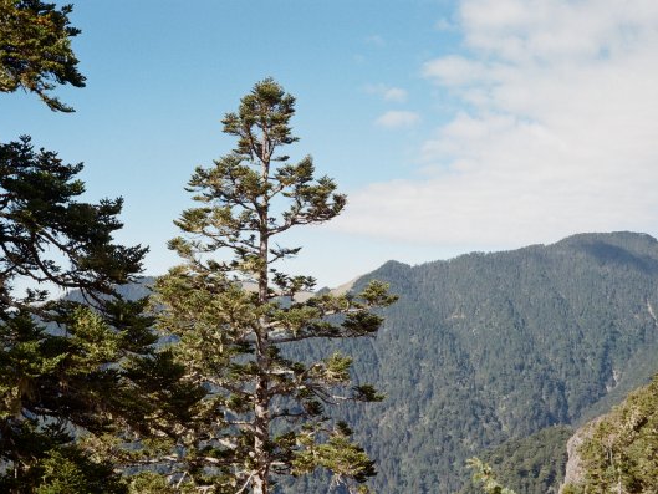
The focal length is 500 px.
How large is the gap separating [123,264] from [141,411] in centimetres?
311

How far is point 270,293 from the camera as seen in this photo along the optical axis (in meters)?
19.1

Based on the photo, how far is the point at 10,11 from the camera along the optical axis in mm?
9358

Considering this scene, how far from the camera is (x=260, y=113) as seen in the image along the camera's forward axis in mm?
19686

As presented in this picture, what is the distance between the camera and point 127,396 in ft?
32.3

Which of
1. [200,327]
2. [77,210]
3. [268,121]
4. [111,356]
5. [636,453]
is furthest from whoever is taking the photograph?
[636,453]

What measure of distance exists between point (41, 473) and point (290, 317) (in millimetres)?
8638

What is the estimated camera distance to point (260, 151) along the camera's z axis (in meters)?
20.5

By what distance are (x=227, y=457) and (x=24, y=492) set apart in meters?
9.39

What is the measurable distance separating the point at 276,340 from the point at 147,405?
822 cm

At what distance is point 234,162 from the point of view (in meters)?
18.9

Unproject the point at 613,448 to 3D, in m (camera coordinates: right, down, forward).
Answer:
(25.00, 17.68, 43.12)

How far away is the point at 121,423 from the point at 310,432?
25.2ft

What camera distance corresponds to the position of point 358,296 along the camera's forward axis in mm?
17398

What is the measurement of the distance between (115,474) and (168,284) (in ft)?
21.9

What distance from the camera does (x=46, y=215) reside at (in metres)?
10.3

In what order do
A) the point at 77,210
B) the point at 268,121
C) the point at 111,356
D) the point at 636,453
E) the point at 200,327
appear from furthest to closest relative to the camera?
the point at 636,453 → the point at 268,121 → the point at 200,327 → the point at 77,210 → the point at 111,356

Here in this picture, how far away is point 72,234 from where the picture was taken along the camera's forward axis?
10904 mm

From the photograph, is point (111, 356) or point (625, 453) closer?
point (111, 356)

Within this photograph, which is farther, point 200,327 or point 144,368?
point 200,327

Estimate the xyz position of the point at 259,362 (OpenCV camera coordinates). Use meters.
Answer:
(-2.47, 4.11, 17.85)

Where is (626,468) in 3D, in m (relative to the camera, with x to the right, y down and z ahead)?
(24.37, 18.14, 40.23)
